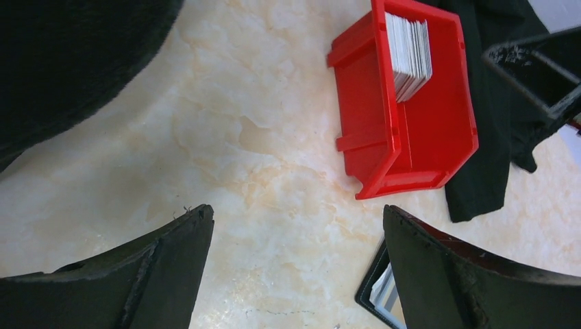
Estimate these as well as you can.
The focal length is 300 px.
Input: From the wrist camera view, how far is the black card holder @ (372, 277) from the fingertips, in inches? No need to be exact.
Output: approx. 8 in
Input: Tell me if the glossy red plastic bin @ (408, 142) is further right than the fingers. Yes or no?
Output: yes
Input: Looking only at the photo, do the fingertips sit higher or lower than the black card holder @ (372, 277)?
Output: higher
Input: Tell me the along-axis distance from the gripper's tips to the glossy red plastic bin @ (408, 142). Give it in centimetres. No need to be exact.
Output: approx. 17 cm
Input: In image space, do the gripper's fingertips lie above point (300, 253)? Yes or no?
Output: yes
